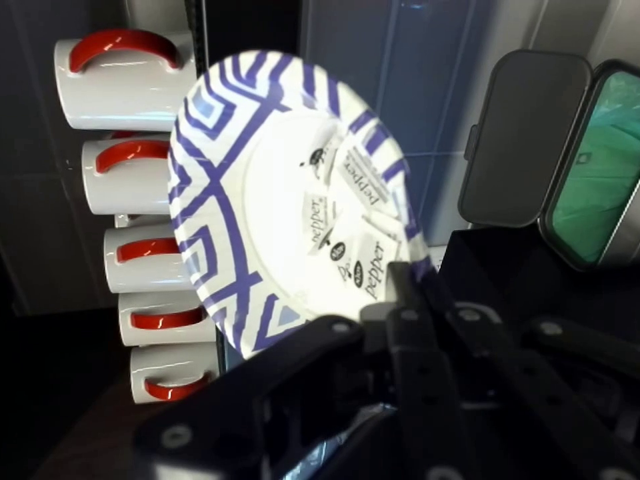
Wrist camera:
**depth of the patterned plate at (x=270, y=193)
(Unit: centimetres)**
21.4 cm

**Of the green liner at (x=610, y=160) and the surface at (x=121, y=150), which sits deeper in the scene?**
The green liner at (x=610, y=160)

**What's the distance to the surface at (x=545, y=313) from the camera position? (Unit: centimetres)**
56.0 cm

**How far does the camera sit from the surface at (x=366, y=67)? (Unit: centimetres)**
65.2 cm

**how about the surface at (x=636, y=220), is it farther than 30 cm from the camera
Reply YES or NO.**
YES

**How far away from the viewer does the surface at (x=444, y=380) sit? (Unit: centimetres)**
9.4 cm

